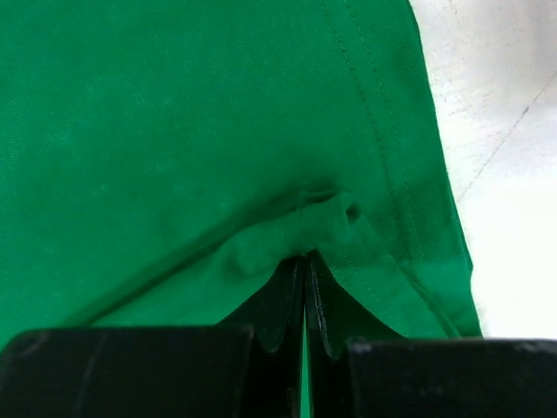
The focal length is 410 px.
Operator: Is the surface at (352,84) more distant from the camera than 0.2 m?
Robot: nope
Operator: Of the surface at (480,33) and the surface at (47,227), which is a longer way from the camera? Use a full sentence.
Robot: Given the surface at (480,33) and the surface at (47,227), the farther one from the lens is the surface at (47,227).
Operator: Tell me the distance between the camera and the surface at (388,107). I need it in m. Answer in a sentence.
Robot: The camera's distance to the surface at (388,107) comes out to 0.129 m.
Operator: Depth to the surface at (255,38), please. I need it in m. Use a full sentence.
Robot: The distance between the lens and the surface at (255,38) is 0.118 m.
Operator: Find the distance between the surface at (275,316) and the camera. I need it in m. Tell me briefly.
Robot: The scene depth at the surface at (275,316) is 0.085 m.
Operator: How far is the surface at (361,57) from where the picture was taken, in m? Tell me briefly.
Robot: The depth of the surface at (361,57) is 0.122 m.
